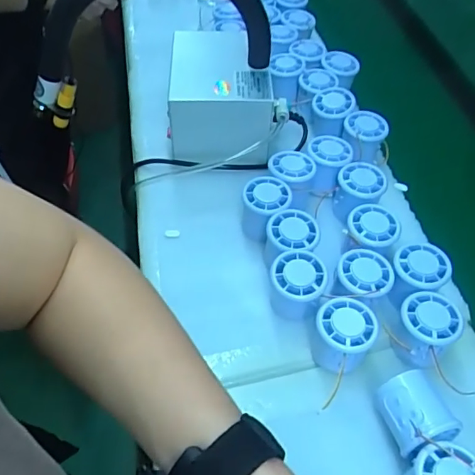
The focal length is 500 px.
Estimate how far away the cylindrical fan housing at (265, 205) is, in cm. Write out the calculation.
Edge pixels: (263, 176), (263, 241)
Physical span ≈ 7.6 cm
Span in pixels = 241 - 176 = 65 px
Depth = focal length · physical span / span in pixels = 500 · 7.6 / 65 = 58.5 cm
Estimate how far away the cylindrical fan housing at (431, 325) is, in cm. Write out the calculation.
Edge pixels: (427, 291), (427, 367)
Physical span ≈ 7.5 cm
Span in pixels = 367 - 291 = 76 px
Depth = focal length · physical span / span in pixels = 500 · 7.5 / 76 = 49.3 cm
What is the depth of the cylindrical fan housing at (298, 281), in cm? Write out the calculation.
Edge pixels: (298, 250), (298, 320)
Physical span ≈ 7.2 cm
Span in pixels = 320 - 250 = 70 px
Depth = focal length · physical span / span in pixels = 500 · 7.2 / 70 = 51.4 cm
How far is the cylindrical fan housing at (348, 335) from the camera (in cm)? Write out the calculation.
Edge pixels: (344, 297), (344, 372)
Physical span ≈ 7.3 cm
Span in pixels = 372 - 297 = 75 px
Depth = focal length · physical span / span in pixels = 500 · 7.3 / 75 = 48.7 cm
